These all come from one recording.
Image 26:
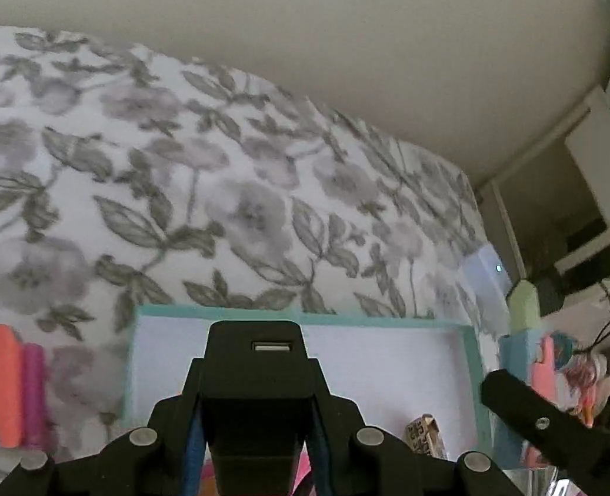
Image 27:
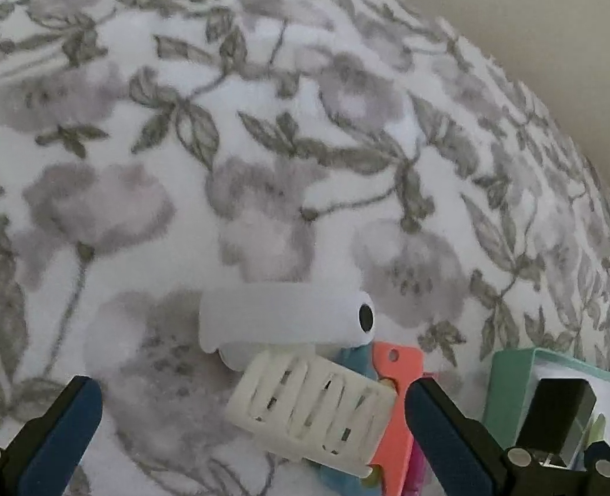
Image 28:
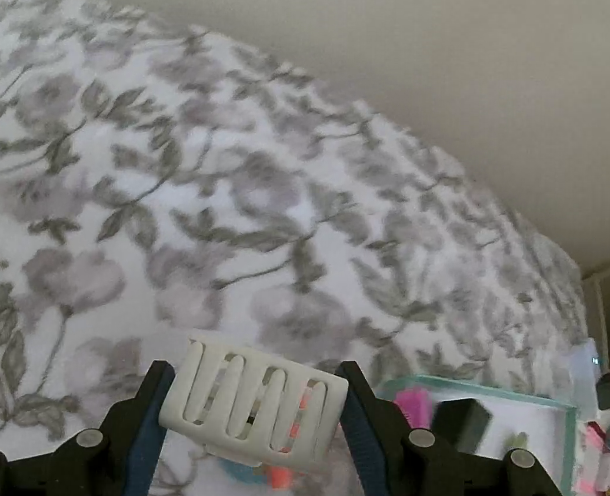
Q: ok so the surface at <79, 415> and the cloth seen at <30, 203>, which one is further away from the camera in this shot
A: the cloth seen at <30, 203>
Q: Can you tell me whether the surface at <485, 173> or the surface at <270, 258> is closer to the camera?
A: the surface at <270, 258>
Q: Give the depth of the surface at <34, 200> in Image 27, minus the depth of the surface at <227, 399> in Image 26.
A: 4.4 cm
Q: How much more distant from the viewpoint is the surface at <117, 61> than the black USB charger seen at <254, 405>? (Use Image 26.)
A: ~21.5 cm
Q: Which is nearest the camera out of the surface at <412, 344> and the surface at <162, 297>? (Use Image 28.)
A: the surface at <162, 297>
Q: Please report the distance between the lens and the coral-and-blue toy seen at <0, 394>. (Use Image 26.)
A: ~12.2 cm
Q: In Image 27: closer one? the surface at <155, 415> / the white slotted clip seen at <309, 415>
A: the white slotted clip seen at <309, 415>
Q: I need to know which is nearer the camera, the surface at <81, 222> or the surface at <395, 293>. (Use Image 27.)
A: the surface at <81, 222>
